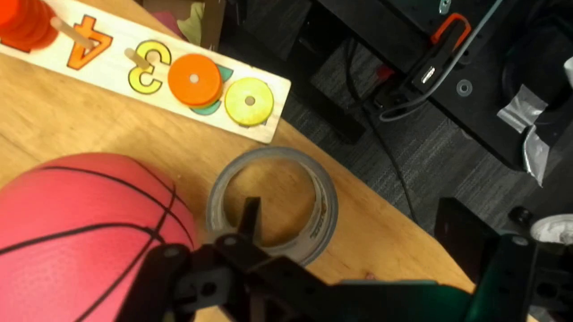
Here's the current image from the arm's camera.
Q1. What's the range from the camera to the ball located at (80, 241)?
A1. 15 cm.

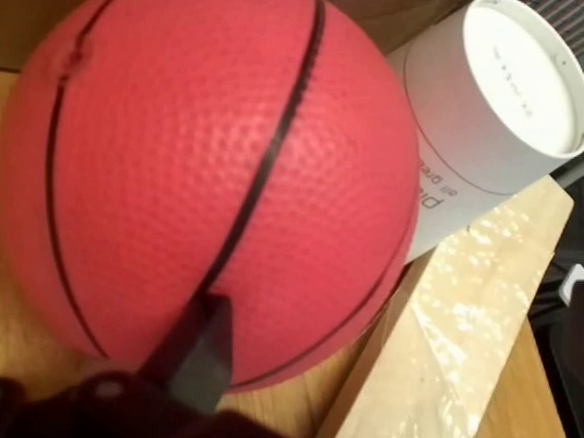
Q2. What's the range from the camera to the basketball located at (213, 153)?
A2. 14 cm.

